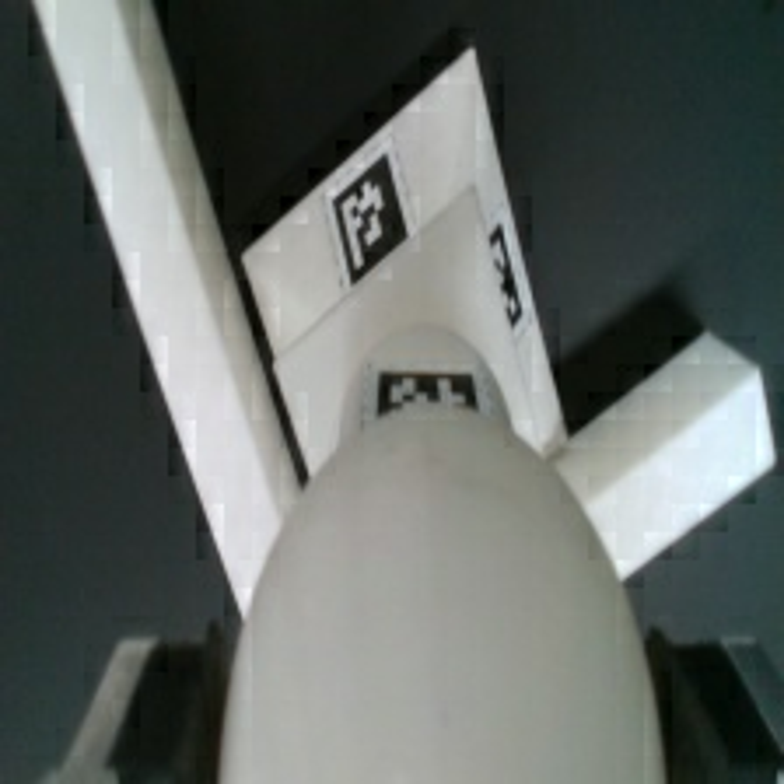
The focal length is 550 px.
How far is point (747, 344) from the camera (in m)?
0.21
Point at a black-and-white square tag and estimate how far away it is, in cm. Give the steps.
Location: (369, 218)
Edges: (334, 224), (403, 208)
Apparent size = sqrt((403 - 334)**2 + (224 - 208)**2) = 71 px
Physical size ~ 2.3 cm
Distance = focal length * physical size / apparent size = 550 * 2.3 / 71 = 17.8 cm
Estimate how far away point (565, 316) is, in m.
0.20
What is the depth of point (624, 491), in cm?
17.7
